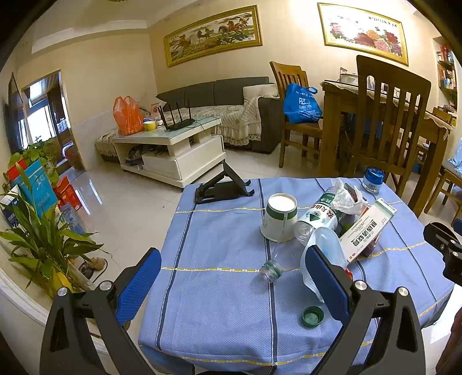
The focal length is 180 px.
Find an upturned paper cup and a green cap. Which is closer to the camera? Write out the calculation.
Upturned paper cup: at (279, 217), depth ≈ 29.0 cm
Green cap: at (312, 316), depth ≈ 19.2 cm
Comparison: 19.2 < 29.0
Closer: green cap
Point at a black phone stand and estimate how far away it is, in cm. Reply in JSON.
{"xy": [222, 187], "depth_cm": 47.2}
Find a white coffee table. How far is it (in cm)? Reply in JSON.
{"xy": [173, 150], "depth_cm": 120.9}
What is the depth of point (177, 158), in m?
1.22
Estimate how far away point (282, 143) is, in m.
1.38
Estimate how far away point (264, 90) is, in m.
1.79
